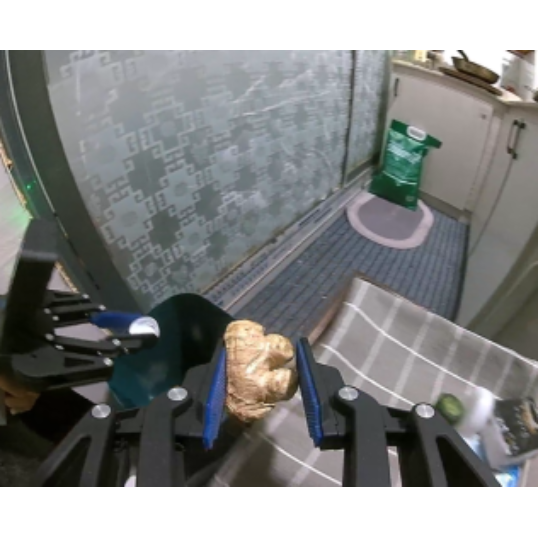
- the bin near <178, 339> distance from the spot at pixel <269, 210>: 41 centimeters
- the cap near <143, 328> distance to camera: 24 centimeters
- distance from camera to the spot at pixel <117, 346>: 19 centimeters
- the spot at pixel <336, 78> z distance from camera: 64 centimeters
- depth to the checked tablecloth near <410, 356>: 18 centimeters
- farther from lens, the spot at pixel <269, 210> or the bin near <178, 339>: the spot at pixel <269, 210>
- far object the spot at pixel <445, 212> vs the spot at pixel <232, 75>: the spot at pixel <445, 212>
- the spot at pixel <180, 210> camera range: 46 centimeters
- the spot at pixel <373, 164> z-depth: 131 centimeters
